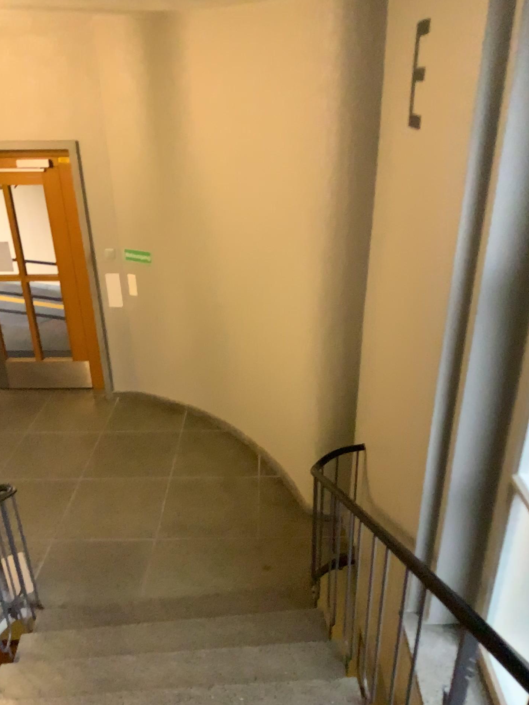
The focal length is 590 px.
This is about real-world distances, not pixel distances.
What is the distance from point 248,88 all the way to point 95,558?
3295mm

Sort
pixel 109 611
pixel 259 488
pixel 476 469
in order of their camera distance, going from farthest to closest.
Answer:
pixel 259 488
pixel 109 611
pixel 476 469

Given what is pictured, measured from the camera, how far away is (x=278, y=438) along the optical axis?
467 cm

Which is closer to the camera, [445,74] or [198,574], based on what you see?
[445,74]

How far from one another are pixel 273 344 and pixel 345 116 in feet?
5.80

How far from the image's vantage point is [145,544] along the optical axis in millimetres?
4107

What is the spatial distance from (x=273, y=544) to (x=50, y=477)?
1.93 meters

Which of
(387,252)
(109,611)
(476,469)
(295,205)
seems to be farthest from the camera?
(295,205)

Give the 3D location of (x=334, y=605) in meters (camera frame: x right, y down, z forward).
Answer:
(0.35, 1.28, 2.98)

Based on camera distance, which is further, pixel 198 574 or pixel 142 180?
pixel 142 180

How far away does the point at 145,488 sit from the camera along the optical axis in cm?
463

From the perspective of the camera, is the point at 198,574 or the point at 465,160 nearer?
the point at 465,160

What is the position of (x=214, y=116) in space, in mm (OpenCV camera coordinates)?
(-358, -1706, 4215)

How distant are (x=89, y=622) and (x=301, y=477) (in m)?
1.75

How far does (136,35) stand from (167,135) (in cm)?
78

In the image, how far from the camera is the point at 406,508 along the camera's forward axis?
102 inches

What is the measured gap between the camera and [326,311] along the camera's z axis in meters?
3.62

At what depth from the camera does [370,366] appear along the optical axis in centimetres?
327

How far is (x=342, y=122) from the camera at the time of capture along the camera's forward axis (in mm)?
3150

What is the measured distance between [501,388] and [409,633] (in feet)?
3.77

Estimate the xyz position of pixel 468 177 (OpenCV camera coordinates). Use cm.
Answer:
(62, -54, 179)

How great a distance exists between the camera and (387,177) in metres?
2.80

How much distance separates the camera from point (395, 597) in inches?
87.6
